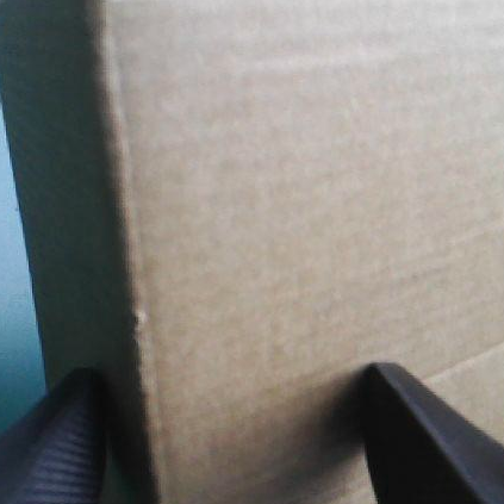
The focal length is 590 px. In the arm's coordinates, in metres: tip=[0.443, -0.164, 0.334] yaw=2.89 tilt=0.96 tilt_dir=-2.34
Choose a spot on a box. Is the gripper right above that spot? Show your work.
Box: pixel (279, 193)
Going straight down, the gripper lands at: (238, 408)
Offset right in the image ≈ -0.016 m (measured parallel to the ground, though from here the point appears right of the landing spot)
Offset up in the image ≈ 0.028 m
Image right, in the arm's axes = (cos(yaw), sin(yaw)) = (cos(2.89), sin(2.89)) = (-0.969, 0.249)
Image up, in the arm's axes = (-sin(yaw), cos(yaw)) = (-0.249, -0.969)
Move = offset right × image right + offset up × image up = -0.016 × (-0.969, 0.249) + 0.028 × (-0.249, -0.969) = (0.009, -0.031) m
New position = tip + move = (0.443, -0.164) + (0.009, -0.031) = (0.452, -0.195) m
Distance to move = √(0.009² + (-0.031)²) = 0.032 m
Lined up (within 0.02 m)? 0.032 ≥ 0.02, so no
